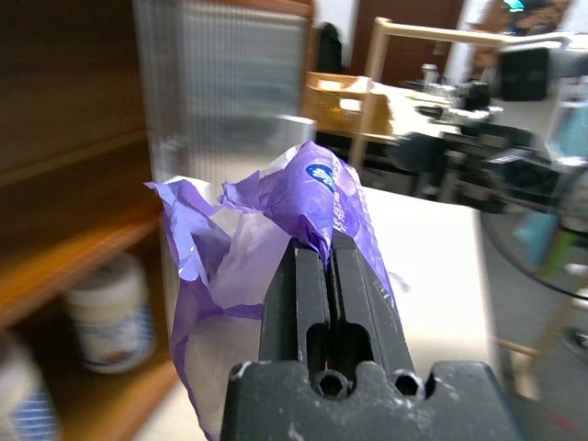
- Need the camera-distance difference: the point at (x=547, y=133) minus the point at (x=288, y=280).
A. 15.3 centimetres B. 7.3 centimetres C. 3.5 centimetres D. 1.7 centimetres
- A
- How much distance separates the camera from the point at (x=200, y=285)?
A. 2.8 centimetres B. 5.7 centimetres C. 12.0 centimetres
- C
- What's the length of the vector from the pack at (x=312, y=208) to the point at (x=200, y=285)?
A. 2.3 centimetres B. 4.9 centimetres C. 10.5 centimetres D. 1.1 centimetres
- B
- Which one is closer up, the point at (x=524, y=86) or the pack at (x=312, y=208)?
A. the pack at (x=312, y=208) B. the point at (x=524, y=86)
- A
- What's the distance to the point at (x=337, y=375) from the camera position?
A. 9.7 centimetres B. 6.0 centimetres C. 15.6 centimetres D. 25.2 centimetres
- B
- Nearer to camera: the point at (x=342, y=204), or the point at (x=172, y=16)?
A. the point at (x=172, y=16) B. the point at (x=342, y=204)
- B
